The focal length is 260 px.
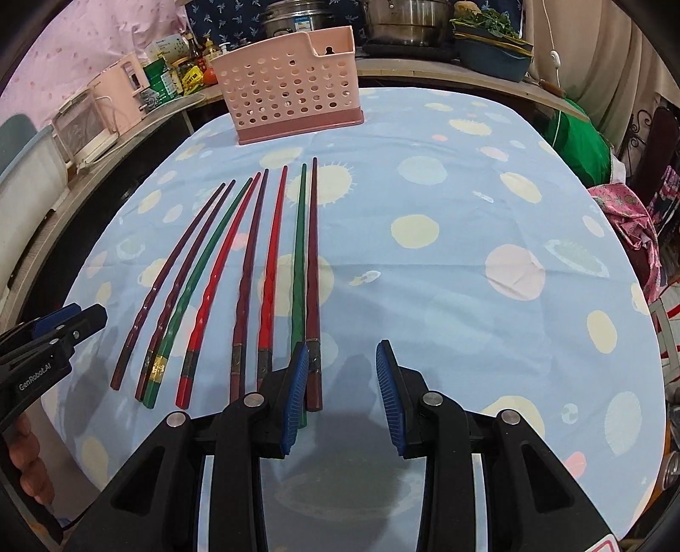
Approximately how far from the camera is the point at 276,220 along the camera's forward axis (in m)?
0.21

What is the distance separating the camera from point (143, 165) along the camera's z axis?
520 mm

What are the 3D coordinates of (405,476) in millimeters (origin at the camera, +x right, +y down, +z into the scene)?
(31, 93, 100)

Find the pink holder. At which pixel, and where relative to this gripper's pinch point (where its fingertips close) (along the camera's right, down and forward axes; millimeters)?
(293, 91), offset (-62, -282, 135)

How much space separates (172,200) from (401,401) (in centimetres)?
33.8

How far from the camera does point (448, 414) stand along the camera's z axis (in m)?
0.07

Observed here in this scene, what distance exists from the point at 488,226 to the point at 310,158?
0.19 meters

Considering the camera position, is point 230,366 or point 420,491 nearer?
point 420,491

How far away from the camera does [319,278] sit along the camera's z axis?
0.564ft

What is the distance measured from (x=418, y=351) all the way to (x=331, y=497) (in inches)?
3.59

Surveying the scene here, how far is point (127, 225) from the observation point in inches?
10.50

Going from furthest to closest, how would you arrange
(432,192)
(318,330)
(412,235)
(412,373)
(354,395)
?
(432,192)
(412,235)
(318,330)
(354,395)
(412,373)

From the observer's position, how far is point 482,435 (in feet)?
0.21

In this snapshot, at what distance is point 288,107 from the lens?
0.927ft

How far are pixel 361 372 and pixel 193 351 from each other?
111 millimetres

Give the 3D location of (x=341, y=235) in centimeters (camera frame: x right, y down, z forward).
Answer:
(0.0, -3.7, 19.1)

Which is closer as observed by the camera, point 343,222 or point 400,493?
point 400,493

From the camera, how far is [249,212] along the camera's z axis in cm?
22.4
